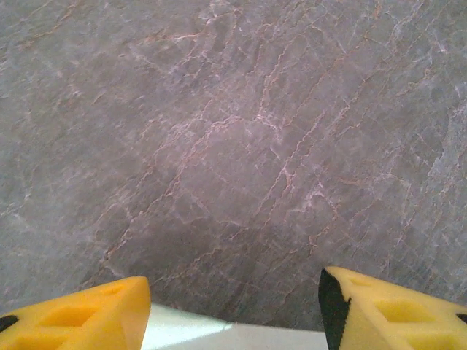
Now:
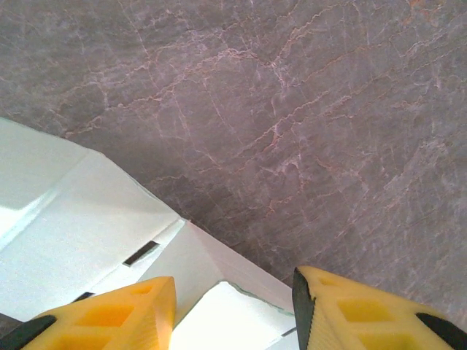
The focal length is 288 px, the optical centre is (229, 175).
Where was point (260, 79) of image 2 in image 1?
[252, 135]
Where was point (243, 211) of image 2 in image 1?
[286, 258]
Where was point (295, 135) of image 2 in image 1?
[307, 168]
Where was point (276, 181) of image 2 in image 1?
[307, 217]
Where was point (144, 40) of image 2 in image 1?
[141, 152]
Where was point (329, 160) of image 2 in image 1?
[353, 174]
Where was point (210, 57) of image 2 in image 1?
[200, 138]
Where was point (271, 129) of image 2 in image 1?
[281, 173]
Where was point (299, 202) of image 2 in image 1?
[339, 227]
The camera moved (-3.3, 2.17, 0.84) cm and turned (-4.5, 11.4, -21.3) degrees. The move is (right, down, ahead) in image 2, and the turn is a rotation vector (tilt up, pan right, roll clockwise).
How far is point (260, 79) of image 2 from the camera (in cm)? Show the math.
Match in image 1: (252, 135)
Lens distortion: small
Corrected for the turn = (252, 135) rotated by (4.5, -11.4, 21.3) degrees = (213, 113)
Parallax in x = 213 - 260 = -47 px
Pixels from centre = 213 - 229 = -16 px
Depth = (focal length * move right - pixels from centre * move ahead) / parallax = (288 * (-3.3) - (-16) * 0.84) / (-47) = (-950.4 - (-13.44)) / (-47) = -936.96 / (-47) = 19.9 cm
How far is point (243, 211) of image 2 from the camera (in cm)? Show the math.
Match in image 1: (286, 258)
Lens distortion: small
Corrected for the turn = (286, 258) rotated by (4.5, -11.4, 21.3) degrees = (200, 238)
Parallax in x = 200 - 243 = -43 px
Pixels from centre = 200 - 229 = -29 px
Depth = (focal length * move right - pixels from centre * move ahead) / parallax = (288 * (-3.3) - (-29) * 0.84) / (-43) = (-950.4 - (-24.36)) / (-43) = -926.04 / (-43) = 21.5 cm
